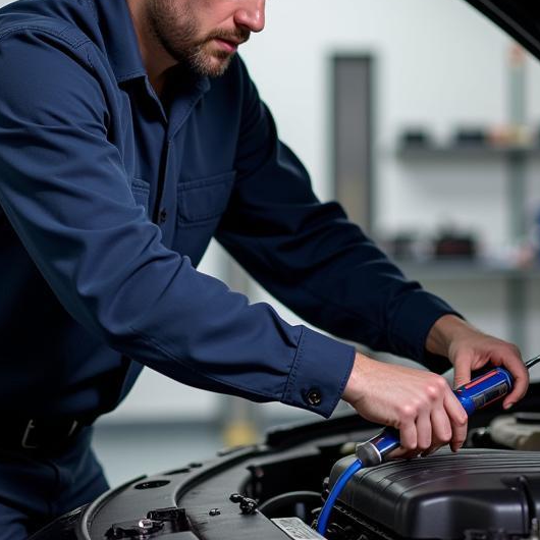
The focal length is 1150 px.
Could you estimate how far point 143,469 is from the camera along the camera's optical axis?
551 centimetres

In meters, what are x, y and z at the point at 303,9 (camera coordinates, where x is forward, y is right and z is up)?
(6.70, 0.19, 1.53)

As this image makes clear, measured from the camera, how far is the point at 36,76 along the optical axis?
1.39 meters

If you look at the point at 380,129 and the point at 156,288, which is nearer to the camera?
the point at 156,288

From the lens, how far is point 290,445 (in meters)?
1.84

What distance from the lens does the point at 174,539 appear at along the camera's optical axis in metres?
1.24

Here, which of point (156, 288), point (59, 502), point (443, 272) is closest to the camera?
point (156, 288)

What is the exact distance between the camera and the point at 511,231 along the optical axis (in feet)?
22.6

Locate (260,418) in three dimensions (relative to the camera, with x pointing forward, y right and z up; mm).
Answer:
(6551, -52, -833)

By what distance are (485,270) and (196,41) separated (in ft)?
16.0

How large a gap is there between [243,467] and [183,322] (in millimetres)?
467

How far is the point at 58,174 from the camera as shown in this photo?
1326 millimetres

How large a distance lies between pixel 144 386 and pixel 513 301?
2.23 m

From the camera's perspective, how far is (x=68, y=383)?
1631 millimetres

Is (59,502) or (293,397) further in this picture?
(59,502)

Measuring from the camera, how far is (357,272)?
186cm

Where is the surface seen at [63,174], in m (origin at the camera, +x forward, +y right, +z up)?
(1.33, -0.24, 0.11)

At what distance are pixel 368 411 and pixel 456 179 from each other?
5.61 m

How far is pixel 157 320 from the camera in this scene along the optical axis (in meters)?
1.29

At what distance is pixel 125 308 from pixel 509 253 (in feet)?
18.0

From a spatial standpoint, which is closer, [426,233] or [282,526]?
[282,526]

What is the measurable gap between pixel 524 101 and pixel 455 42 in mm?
551

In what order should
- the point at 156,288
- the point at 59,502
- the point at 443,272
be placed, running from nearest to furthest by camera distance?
the point at 156,288, the point at 59,502, the point at 443,272
